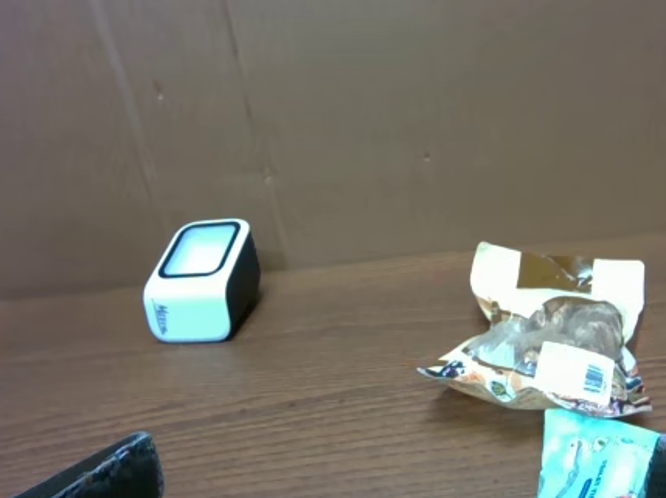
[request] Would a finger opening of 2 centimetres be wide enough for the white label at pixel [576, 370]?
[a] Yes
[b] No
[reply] b
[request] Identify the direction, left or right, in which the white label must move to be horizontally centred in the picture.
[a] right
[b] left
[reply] b
